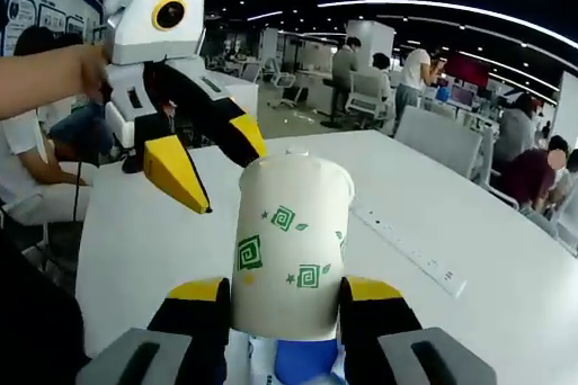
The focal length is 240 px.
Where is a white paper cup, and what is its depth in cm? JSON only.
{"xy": [298, 196], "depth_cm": 10.5}
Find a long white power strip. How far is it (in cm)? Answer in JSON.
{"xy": [435, 269], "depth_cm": 37.7}
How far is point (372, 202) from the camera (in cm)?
58.4
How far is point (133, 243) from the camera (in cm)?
38.0
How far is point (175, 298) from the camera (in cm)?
8.2
